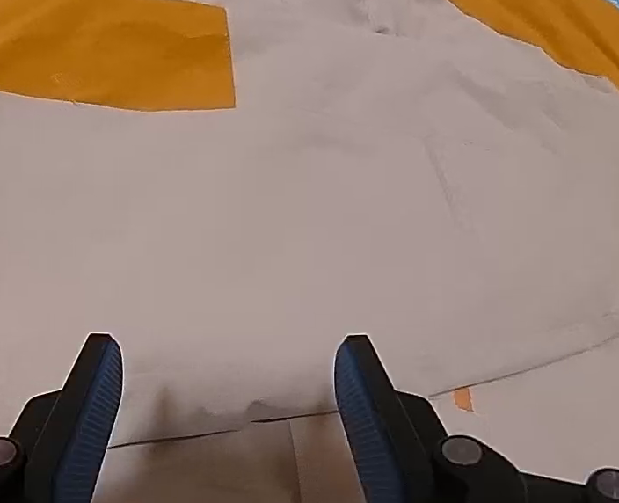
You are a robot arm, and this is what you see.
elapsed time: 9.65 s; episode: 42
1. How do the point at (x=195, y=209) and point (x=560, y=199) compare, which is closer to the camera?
The point at (x=195, y=209).
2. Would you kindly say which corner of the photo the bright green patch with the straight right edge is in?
It's mustard-orange, not green; top left.
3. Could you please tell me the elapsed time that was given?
9.65 s
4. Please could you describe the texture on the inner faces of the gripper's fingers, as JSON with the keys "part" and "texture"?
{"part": "inner faces of gripper fingers", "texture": "fine ridges"}
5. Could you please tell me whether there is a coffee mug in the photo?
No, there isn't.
